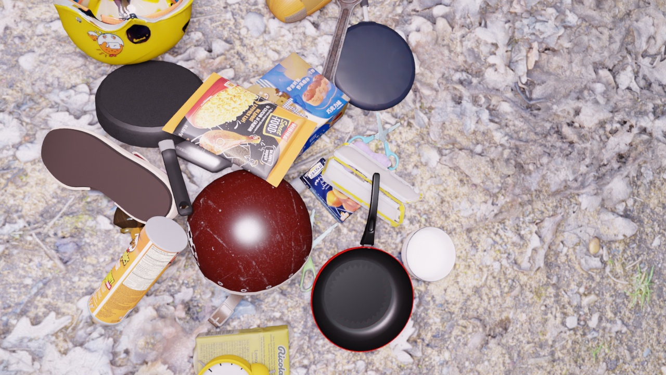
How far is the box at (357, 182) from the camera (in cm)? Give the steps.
Edge pixels: (329, 158), (404, 212)
Physical size across the view ≈ 18.8 cm
Size in pixels = sqrt((404 - 329)^2 + (212 - 158)^2) = 92 px
Focal length ≈ 480 px
Distance from the camera = focal length * physical size / size in pixels = 480 * 18.8 / 92 = 98.1 cm
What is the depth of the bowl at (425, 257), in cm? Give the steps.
Edge pixels: (401, 254), (455, 254)
Physical size across the view ≈ 11.5 cm
Size in pixels = 455 - 401 = 54 px
Distance from the camera = focal length * physical size / size in pixels = 480 * 11.5 / 54 = 102.2 cm
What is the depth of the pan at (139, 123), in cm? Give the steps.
Edge pixels: (179, 65), (179, 214)
Physical size across the view ≈ 26.6 cm
Size in pixels = 214 - 65 = 149 px
Distance from the camera = focal length * physical size / size in pixels = 480 * 26.6 / 149 = 85.7 cm
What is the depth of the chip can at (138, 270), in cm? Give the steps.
Edge pixels: (177, 222), (94, 319)
Physical size across the view ≈ 22.1 cm
Size in pixels = sqrt((177 - 94)^2 + (319 - 222)^2) = 128 px
Distance from the camera = focal length * physical size / size in pixels = 480 * 22.1 / 128 = 82.9 cm
